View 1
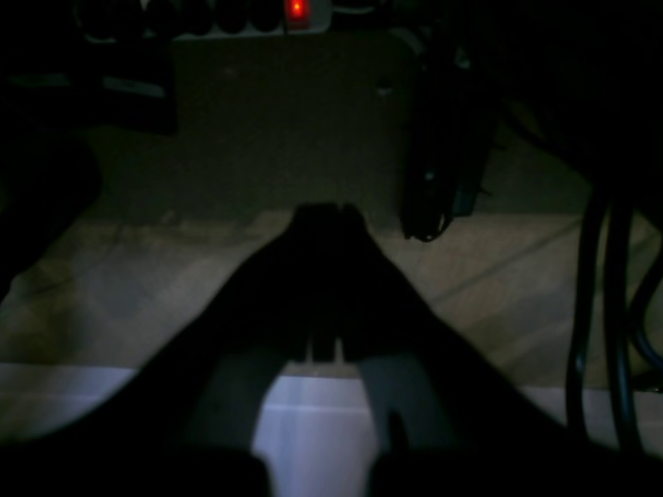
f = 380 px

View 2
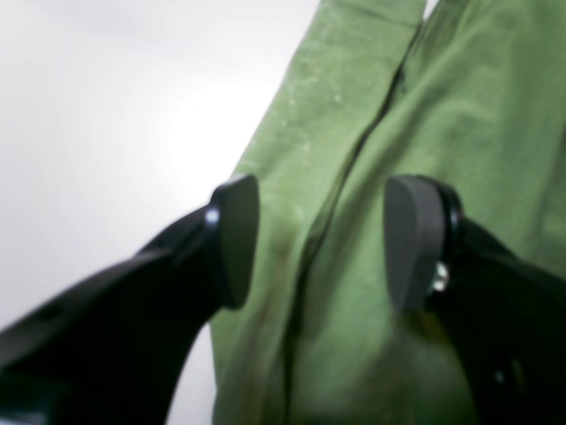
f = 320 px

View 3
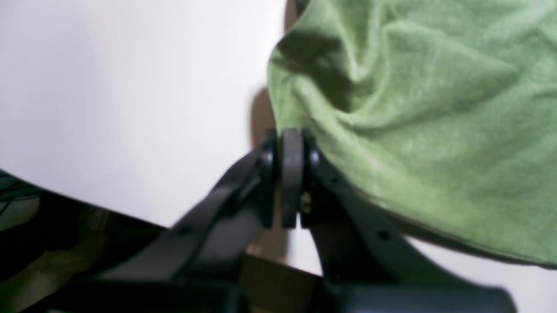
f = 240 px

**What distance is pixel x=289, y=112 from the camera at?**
5.5 inches

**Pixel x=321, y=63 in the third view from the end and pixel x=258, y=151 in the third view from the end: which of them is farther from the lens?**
Pixel x=258, y=151 in the third view from the end

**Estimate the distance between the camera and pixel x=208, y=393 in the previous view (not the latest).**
7.3 inches

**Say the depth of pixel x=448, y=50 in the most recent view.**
6.0 inches

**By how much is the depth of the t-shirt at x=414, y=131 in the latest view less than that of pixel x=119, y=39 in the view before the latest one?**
3.5 inches

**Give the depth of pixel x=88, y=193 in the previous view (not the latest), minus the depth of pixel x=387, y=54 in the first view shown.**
-8.4 inches

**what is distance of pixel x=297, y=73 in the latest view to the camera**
5.6 inches

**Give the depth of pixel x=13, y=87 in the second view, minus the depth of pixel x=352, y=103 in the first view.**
-9.5 inches

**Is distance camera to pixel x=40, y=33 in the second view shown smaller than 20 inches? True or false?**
True

